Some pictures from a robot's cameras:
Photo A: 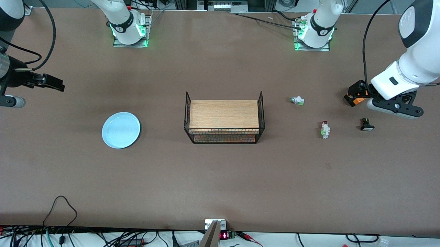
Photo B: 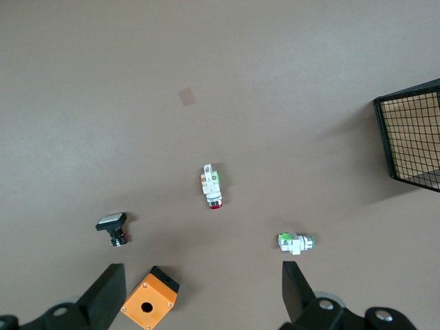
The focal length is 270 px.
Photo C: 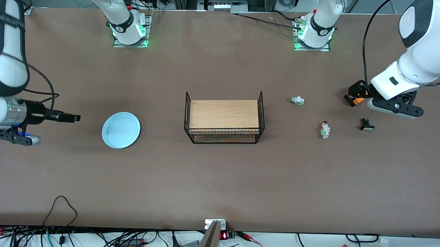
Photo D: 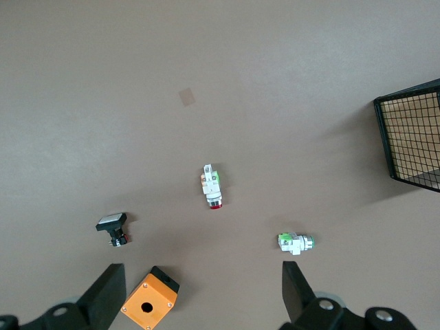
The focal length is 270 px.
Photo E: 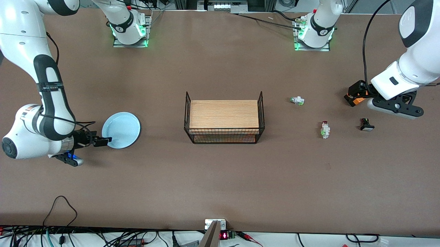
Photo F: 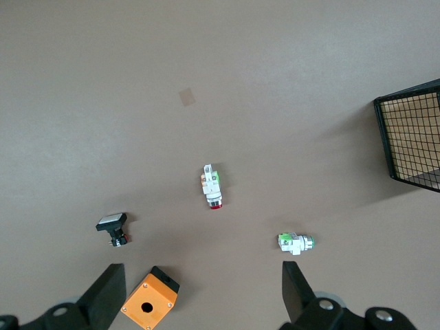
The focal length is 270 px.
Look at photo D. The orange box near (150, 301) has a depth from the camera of 19 inches.
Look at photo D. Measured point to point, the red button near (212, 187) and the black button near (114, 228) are 8 inches apart.
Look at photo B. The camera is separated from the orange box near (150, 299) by 19 inches.
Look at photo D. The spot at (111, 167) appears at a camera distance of 20 inches.
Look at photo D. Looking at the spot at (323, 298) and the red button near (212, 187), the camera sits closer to the spot at (323, 298).
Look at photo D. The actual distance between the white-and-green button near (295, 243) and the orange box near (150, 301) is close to 12 inches.
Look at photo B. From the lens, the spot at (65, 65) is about 19 inches away.
